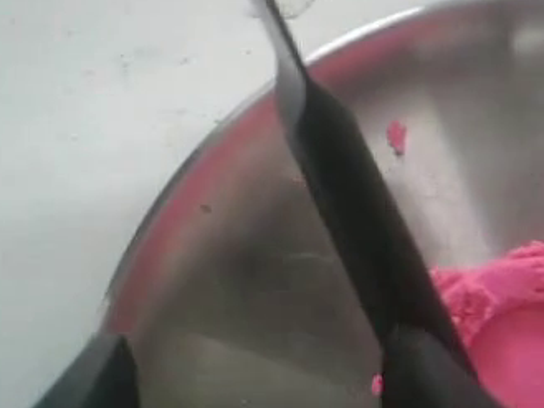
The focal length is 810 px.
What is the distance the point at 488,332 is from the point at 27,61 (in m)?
0.171

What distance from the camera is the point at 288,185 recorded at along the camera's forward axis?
0.797ft

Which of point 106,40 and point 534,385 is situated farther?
point 106,40

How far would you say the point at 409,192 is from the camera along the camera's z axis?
0.240 metres

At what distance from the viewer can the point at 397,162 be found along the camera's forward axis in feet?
0.795

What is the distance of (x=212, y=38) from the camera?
27.2cm

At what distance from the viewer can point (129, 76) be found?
0.268 meters

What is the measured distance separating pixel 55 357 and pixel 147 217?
49mm

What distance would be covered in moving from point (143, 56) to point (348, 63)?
2.76 inches

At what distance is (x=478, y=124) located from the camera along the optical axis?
24.4 centimetres

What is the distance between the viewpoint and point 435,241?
9.21 inches

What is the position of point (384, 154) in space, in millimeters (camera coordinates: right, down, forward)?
(33, -15, 243)

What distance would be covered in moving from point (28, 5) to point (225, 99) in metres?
0.081

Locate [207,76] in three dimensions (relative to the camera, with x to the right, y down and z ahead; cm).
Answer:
(-2.1, -4.2, 26.6)

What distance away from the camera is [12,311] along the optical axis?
0.784ft

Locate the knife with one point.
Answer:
(349,213)
